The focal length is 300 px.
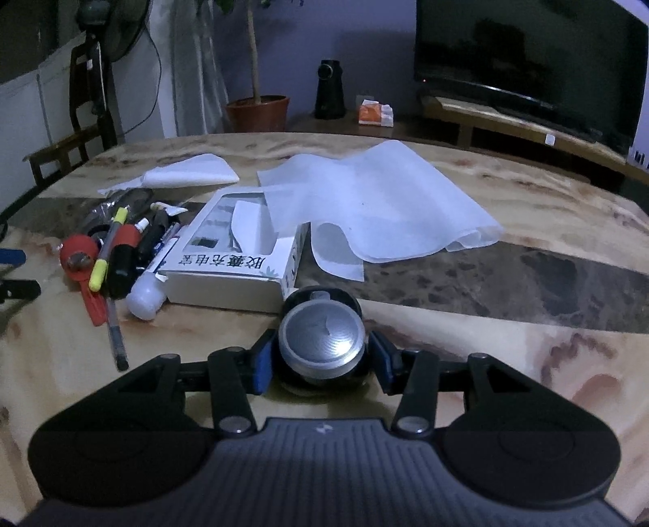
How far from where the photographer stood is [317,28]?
1.070m

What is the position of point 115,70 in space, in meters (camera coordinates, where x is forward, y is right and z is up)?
(0.889, -0.923, 0.857)

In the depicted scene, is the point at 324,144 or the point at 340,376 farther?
the point at 324,144

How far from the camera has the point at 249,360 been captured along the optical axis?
10.0cm

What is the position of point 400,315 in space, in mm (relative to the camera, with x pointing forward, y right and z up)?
(188, 49, -32)

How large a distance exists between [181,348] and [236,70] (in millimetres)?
1546

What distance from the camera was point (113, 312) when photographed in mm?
180

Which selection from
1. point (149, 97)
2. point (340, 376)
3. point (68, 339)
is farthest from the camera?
point (149, 97)

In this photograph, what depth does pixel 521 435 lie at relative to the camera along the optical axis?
46mm

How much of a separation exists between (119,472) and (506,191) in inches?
17.01

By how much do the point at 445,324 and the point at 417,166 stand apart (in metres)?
0.212

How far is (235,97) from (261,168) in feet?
4.115

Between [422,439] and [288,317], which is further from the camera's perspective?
[288,317]

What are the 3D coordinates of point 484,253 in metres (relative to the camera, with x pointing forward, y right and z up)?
(0.237, 0.138, 0.010)

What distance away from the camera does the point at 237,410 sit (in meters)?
0.064

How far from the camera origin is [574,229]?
274 millimetres

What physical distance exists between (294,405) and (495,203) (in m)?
0.309

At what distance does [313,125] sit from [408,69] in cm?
52.9

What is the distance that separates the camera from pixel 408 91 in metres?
1.154

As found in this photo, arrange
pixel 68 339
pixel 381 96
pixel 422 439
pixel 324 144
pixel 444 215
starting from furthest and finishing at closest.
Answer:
pixel 381 96 → pixel 324 144 → pixel 444 215 → pixel 68 339 → pixel 422 439

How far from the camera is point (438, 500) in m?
0.035

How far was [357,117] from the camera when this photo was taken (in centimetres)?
112.8

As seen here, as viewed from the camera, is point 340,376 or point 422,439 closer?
point 422,439
